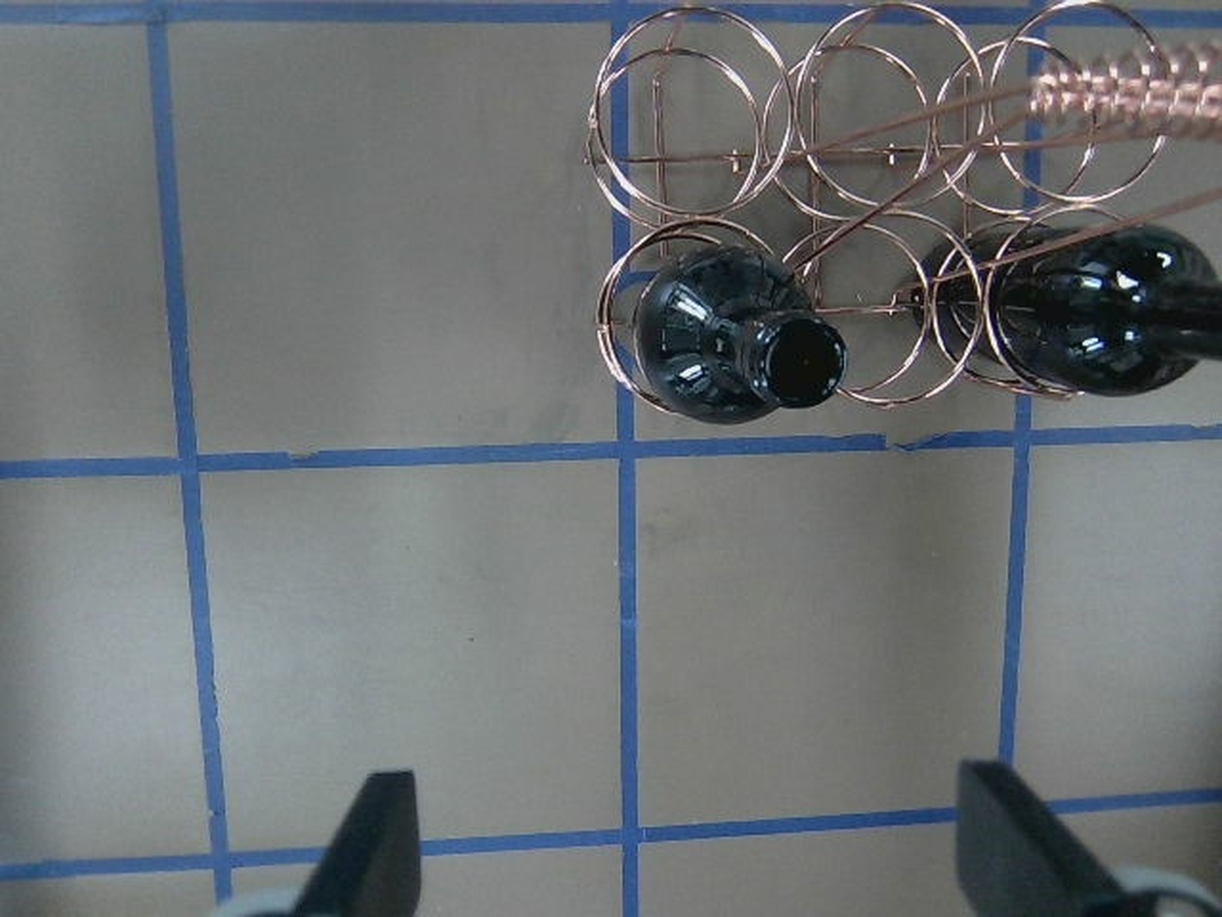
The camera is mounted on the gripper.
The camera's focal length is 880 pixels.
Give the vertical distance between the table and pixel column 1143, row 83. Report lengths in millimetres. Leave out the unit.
317
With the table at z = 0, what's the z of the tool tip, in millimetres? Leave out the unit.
353
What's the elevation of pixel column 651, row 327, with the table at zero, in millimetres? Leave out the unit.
156
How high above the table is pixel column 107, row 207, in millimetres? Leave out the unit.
0
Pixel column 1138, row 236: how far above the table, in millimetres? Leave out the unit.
163
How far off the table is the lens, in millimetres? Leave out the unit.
501
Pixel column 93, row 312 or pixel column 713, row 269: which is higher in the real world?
pixel column 713, row 269
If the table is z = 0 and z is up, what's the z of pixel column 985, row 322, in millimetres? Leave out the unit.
107
